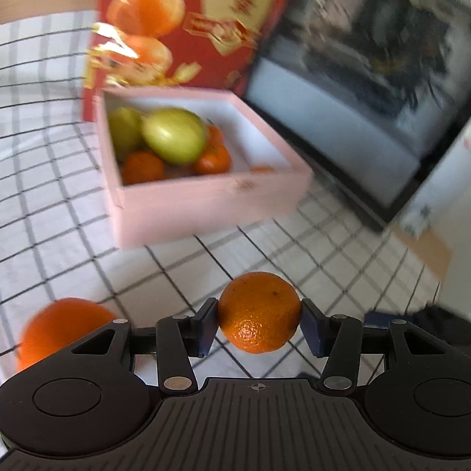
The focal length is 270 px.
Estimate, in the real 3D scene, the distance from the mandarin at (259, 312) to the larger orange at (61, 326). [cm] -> 9.8 centimeters.
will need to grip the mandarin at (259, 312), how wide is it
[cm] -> 3.9 centimeters.
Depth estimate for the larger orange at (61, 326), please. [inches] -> 4.0 inches.
